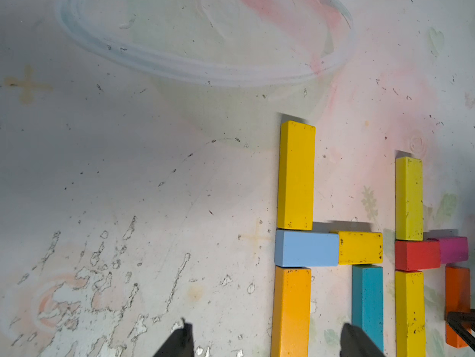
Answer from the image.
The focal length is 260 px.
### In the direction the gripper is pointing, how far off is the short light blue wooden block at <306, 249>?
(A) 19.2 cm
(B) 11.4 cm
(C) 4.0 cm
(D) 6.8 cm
B

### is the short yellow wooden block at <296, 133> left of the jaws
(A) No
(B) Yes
A

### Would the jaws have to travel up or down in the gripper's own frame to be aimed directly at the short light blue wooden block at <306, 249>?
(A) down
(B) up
A

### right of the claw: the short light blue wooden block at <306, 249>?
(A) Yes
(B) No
A

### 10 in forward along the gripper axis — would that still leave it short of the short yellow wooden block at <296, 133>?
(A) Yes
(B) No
B

